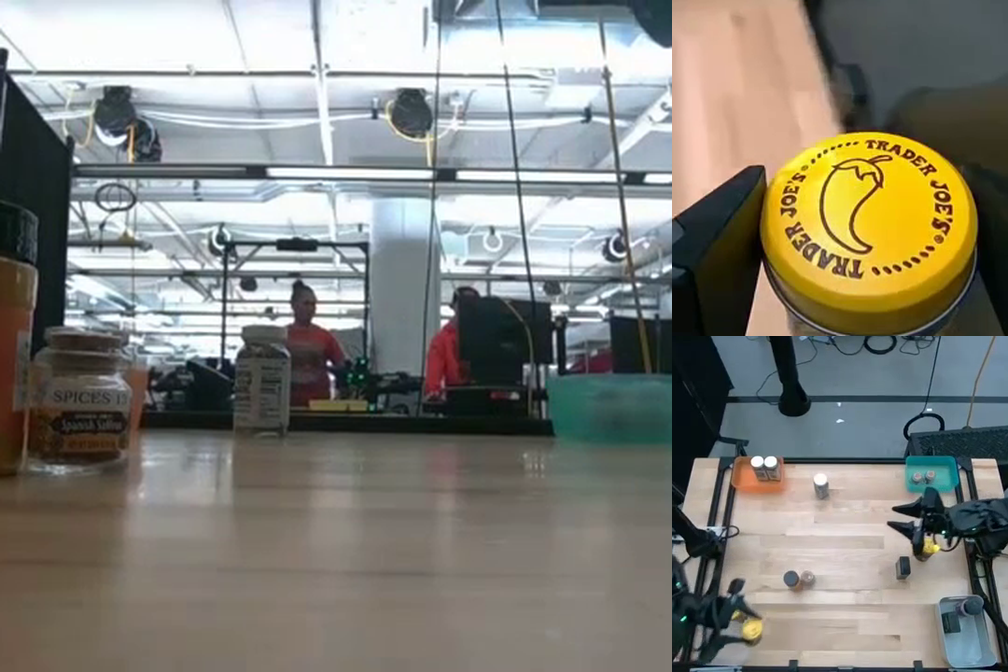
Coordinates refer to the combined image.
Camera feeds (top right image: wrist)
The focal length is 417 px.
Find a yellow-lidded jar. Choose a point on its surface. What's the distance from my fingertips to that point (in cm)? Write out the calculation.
Where the fingertips would meet: at (857, 188), depth ≈ 11.0 cm
Yellow-lidded jar: at (866, 233), depth ≈ 8.3 cm
Ahead = object depth - fingertip depth = 8.3 - 11.0 = -2.7 cm
Right of the fingertips ≈ -0.1 cm
Down from the fingertips ≈ 0.5 cm
Straight-line distance = √(ahead² + right² + down²) = √((-2.7)² + (-0.1)² + 0.5²) = 2.7 cm
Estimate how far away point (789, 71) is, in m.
0.496
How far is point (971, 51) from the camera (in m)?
1.873
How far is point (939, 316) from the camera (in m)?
0.082
